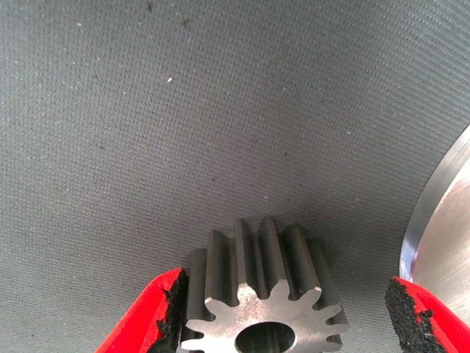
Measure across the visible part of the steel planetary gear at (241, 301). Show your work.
Actual span ≈ 3.8 cm
Endpoints: (187, 301), (338, 301)
Span in the image = 338 - 187 = 151 px
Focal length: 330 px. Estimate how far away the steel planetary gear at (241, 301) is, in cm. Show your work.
Depth = focal length · actual span / span in the image = 330 · 3.8 / 151 = 8.3 cm
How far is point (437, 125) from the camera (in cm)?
8.1
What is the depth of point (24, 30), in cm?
6.3
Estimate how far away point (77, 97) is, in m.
0.07
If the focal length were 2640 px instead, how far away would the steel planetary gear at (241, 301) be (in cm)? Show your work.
Depth = focal length · actual span / span in the image = 2640 · 3.8 / 151 = 66.4 cm
